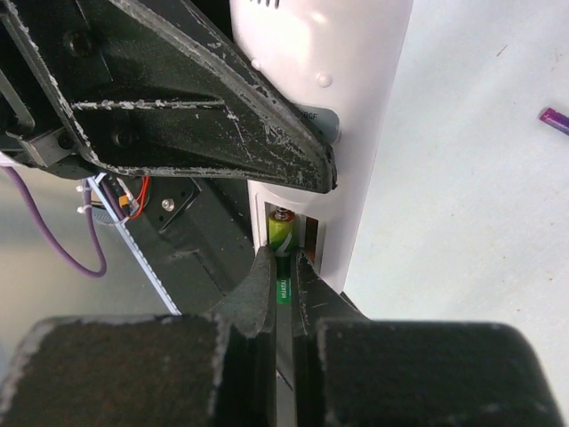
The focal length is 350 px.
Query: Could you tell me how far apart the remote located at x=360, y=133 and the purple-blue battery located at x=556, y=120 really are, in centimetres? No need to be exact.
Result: 25cm
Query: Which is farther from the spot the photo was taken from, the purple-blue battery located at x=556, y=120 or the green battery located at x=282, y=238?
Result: The purple-blue battery is further.
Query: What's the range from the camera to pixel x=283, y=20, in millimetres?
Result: Looks like 79mm.
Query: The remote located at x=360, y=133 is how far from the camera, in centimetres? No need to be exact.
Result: Close to 10cm.
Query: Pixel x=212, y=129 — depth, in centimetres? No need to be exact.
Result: That's 10cm.
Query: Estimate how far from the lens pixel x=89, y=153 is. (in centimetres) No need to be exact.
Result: Approximately 12cm.
